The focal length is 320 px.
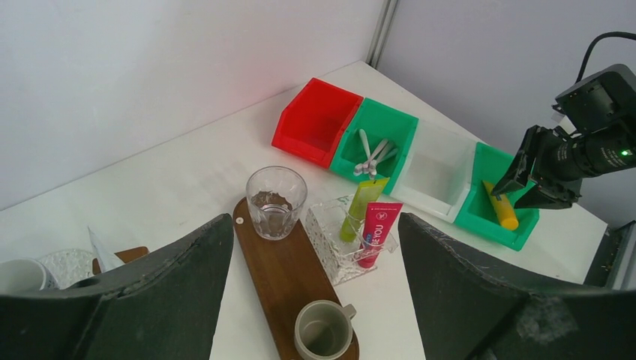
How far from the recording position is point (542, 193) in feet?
1.541

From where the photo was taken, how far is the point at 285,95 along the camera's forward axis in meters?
0.763

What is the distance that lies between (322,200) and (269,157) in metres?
0.139

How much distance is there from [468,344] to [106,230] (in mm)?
542

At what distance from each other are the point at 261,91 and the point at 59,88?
0.369 metres

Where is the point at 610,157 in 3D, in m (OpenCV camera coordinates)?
(0.352, -0.028, 0.385)

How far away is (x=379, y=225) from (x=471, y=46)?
1.853 ft

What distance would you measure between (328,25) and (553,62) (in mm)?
477

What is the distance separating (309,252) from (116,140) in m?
0.373

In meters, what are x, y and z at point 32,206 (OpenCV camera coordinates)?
(-0.439, 0.039, 0.488)

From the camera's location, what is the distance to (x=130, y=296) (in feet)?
0.222

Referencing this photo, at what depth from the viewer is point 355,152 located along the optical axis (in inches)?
26.38

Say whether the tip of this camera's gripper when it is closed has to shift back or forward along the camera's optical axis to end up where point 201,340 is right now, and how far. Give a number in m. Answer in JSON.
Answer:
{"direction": "back", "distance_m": 0.042}

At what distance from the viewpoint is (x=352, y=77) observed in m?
0.859

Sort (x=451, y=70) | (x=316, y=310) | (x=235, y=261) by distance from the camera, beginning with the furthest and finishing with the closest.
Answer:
(x=451, y=70) > (x=235, y=261) > (x=316, y=310)

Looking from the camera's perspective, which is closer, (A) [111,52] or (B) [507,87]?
(A) [111,52]

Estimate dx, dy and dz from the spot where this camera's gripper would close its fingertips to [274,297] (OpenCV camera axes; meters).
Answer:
(-0.060, 0.141, 0.288)

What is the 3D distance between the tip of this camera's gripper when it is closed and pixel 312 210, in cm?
32.3

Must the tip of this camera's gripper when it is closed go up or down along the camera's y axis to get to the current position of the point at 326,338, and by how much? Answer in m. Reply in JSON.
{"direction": "down", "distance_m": 0.182}

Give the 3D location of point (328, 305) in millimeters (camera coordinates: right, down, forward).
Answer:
(11, 152, 391)

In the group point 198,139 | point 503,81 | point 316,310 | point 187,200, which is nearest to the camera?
point 316,310

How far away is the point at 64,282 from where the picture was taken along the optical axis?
42.6 centimetres

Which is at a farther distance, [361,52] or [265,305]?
[361,52]

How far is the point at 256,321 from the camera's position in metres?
0.437

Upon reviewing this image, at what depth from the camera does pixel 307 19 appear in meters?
0.669

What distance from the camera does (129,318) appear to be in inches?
2.65
